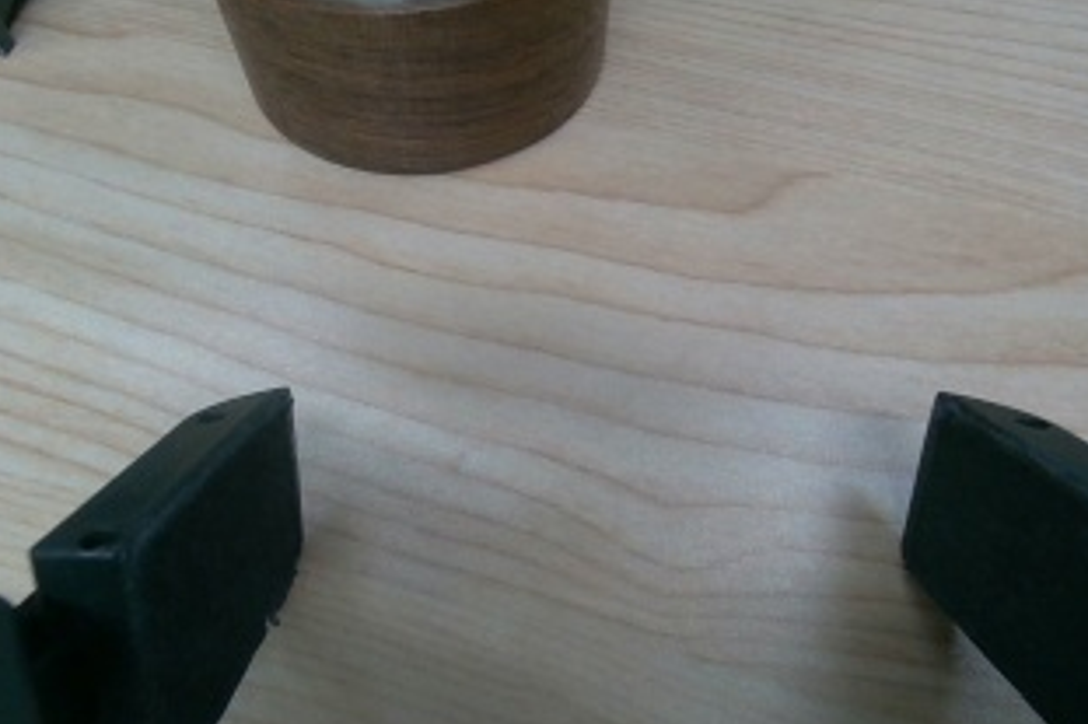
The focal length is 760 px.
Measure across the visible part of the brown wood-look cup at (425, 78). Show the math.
Physical size ~ 6.0 cm
Edges: (250, 78), (596, 78)
Apparent size = 596 - 250 = 346 px
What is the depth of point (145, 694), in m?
0.060
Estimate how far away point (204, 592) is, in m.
0.068
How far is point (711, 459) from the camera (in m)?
0.108
